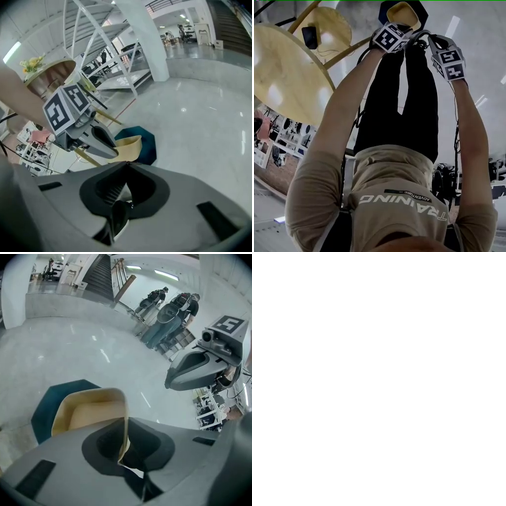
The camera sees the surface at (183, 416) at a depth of 1.1 metres.
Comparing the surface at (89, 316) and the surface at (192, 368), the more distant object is the surface at (89, 316).
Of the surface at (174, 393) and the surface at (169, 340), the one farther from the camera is the surface at (169, 340).
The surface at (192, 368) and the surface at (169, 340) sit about 2.4 metres from each other.
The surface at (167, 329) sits 1.3 metres from the camera.
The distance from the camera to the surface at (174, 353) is 2.2 metres.
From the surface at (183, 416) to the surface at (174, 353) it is 2.0 metres.
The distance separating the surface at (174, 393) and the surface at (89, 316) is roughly 2.0 metres.
